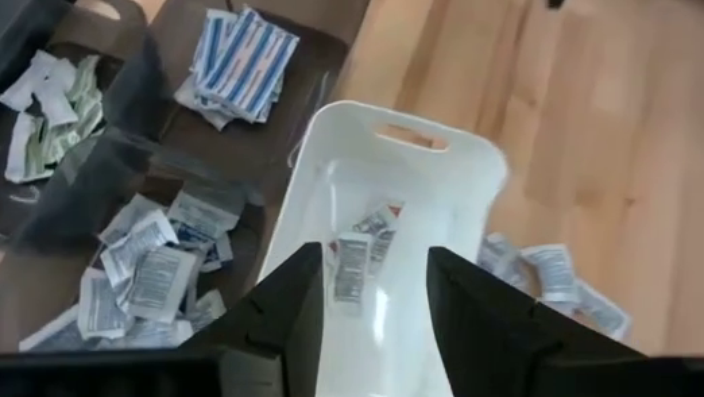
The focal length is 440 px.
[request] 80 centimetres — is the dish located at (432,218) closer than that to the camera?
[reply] yep
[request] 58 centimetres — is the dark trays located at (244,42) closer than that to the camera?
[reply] yep
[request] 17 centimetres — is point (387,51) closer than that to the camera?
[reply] nope
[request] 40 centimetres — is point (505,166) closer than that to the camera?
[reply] yep
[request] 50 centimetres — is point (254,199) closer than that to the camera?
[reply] yep
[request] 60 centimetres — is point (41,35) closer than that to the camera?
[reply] yep
